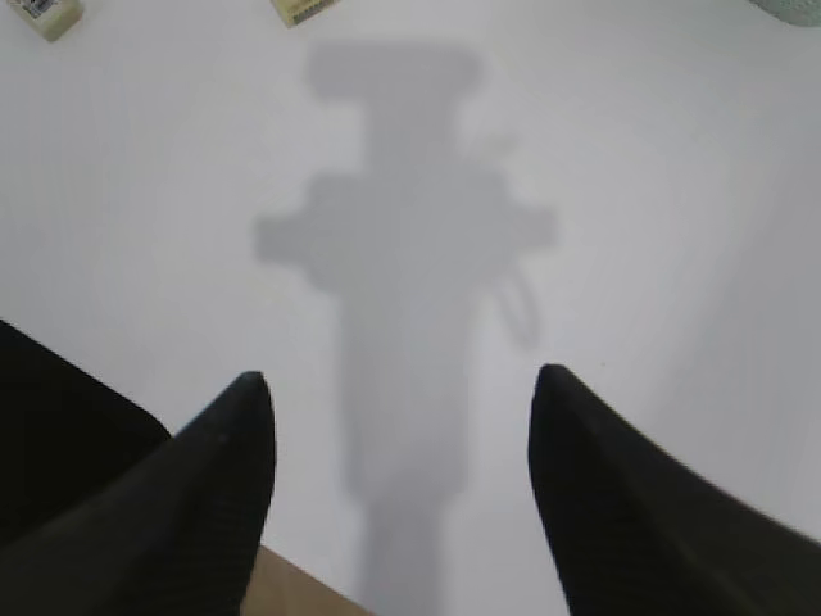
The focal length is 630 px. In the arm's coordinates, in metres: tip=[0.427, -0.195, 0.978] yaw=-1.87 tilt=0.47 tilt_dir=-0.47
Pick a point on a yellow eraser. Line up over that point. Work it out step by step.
Yellow eraser: at (291, 18)
Spot straight below the gripper: (365, 349)
Gap right in the image ≈ -0.036 m
Gap up in the image ≈ 0.163 m
Image right, in the arm's axes = (cos(yaw), sin(yaw)) = (cos(-1.87), sin(-1.87)) = (-0.295, -0.956)
Image up, in the arm's axes = (-sin(yaw), cos(yaw)) = (0.956, -0.295)
Move = gap right · image right + gap up · image up = -0.036 · (-0.295, -0.956) + 0.163 · (0.956, -0.295) = (0.166, -0.014) m
Goal = tip + move = (0.427, -0.195) + (0.166, -0.014) = (0.593, -0.209) m
Length of the move = √(0.166² + (-0.014)²) = 0.167 m
Lined up before the move (within 0.02 m)? 0.167 ≥ 0.02, so no
